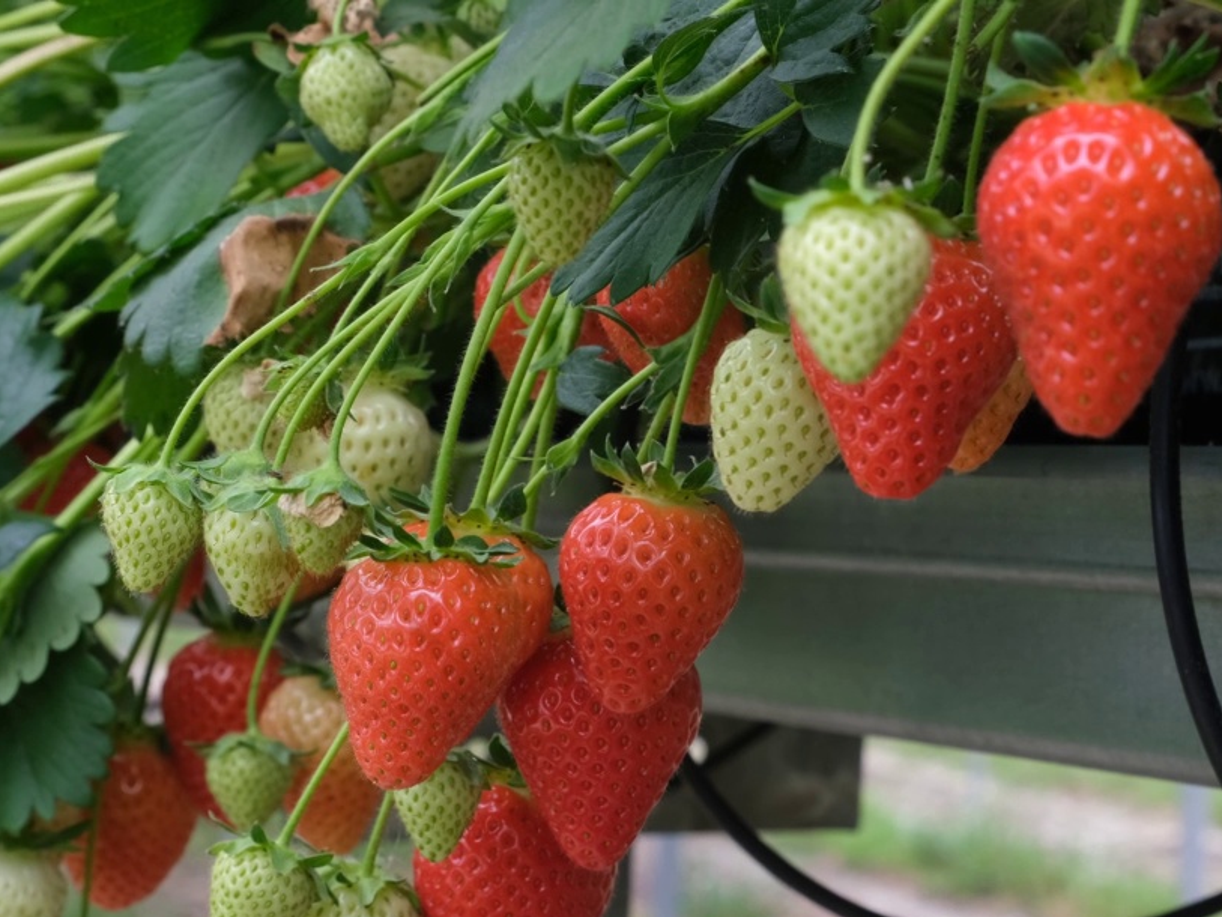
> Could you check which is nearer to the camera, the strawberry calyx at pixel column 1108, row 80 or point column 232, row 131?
The strawberry calyx at pixel column 1108, row 80.
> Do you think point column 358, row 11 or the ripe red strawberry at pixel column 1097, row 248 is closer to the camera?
The ripe red strawberry at pixel column 1097, row 248.
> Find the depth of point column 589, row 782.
0.544 meters.
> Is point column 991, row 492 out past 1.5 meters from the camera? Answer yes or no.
No.
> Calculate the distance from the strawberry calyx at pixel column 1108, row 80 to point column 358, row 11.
0.270 meters.
